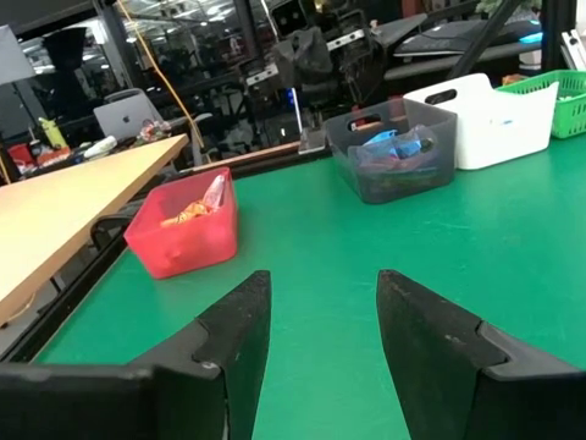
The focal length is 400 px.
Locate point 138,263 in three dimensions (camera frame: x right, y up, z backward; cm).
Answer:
(-21.4, -6.0, -53.6)

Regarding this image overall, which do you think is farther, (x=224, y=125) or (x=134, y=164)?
(x=224, y=125)

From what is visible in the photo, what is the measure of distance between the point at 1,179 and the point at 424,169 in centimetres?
222.3

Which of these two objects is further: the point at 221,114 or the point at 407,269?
the point at 221,114

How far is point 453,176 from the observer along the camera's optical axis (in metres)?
0.51

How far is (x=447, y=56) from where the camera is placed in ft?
3.06

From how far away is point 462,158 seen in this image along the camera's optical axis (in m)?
0.52

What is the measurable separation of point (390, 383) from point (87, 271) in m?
0.43

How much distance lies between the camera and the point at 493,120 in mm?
495

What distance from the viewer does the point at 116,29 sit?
2.49m

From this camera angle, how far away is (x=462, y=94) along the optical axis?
65.5cm

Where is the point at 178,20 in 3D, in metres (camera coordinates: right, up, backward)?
(-0.785, 1.369, -2.678)

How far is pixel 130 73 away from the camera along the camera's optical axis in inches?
101.54

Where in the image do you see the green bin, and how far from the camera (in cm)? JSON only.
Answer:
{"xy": [584, 104], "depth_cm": 51.2}

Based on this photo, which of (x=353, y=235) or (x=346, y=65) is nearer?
(x=353, y=235)

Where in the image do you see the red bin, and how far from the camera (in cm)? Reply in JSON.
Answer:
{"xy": [182, 245], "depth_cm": 45.5}

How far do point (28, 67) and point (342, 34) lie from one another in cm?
219.1

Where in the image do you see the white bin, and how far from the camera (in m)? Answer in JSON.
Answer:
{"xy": [493, 128], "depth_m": 0.500}

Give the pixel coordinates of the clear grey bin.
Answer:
(402, 171)

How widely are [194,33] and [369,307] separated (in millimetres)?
2837

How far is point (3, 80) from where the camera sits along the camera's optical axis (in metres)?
1.98
